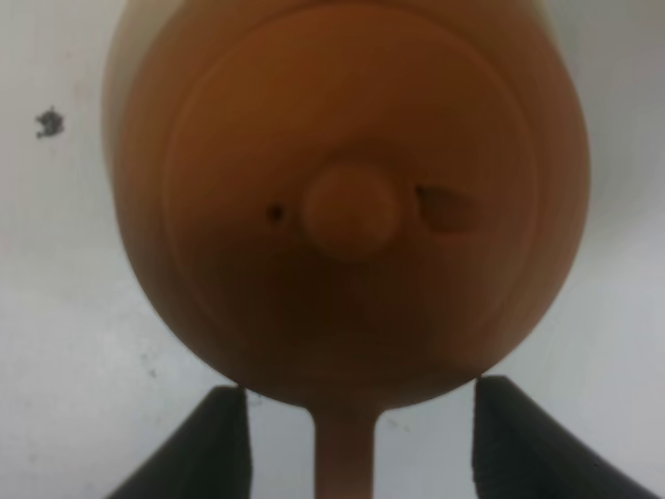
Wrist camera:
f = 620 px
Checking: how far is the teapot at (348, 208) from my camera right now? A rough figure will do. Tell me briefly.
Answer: Roughly 0.09 m.
